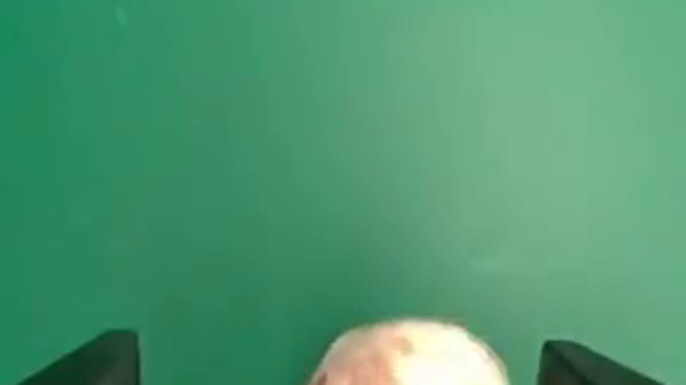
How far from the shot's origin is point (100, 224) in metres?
0.190

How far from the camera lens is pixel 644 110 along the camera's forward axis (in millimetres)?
189

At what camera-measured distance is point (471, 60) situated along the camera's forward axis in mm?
192

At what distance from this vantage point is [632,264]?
18.5cm

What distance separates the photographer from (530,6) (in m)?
0.192

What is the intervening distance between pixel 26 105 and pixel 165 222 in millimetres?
46

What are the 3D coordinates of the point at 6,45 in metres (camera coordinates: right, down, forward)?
(-0.085, -0.037, 0.196)

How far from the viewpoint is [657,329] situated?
18.3 centimetres

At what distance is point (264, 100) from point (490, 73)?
0.053 meters

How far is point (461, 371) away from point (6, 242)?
0.113 meters

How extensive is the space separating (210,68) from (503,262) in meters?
0.083

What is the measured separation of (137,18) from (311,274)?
0.249 feet

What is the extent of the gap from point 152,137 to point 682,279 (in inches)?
4.94

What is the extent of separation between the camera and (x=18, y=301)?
0.620 ft

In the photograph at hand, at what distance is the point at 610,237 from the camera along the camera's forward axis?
186mm

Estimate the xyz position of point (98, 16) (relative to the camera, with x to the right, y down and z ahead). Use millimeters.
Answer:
(-61, -44, 196)

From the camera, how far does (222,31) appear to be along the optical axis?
0.195m

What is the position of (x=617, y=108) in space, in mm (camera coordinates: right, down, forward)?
(61, -19, 189)
